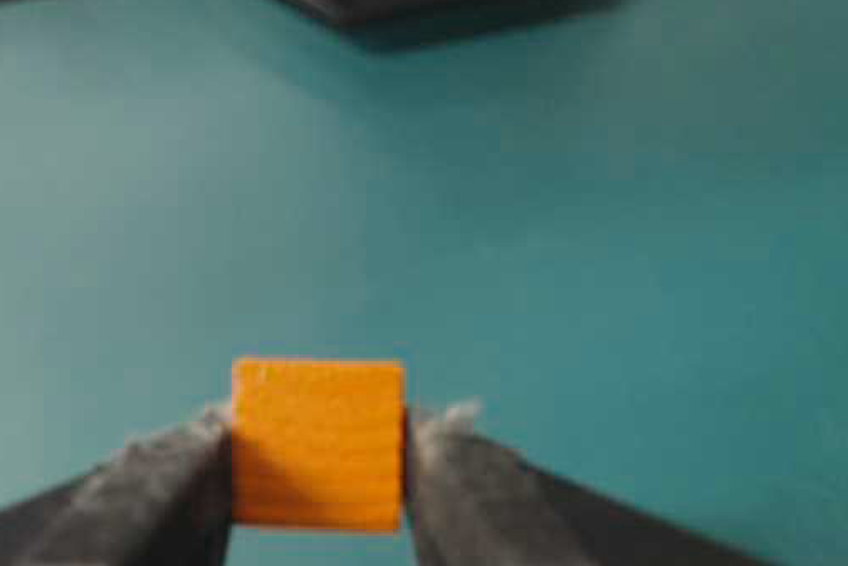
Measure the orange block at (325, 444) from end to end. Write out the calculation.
True size: about 2.2 cm
Endpoints: (232, 442), (401, 447)
Size in the image = sqrt((401 - 232)^2 + (447 - 442)^2) = 169 px
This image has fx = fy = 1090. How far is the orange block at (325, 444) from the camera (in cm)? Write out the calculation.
Depth = focal length * true size / size in the image = 1090 * 2.2 / 169 = 14.2 cm
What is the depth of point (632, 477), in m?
0.34
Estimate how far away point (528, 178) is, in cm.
36.9
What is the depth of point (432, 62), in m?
0.38
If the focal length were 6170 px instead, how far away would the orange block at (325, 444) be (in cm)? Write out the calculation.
Depth = focal length * true size / size in the image = 6170 * 2.2 / 169 = 80.3 cm
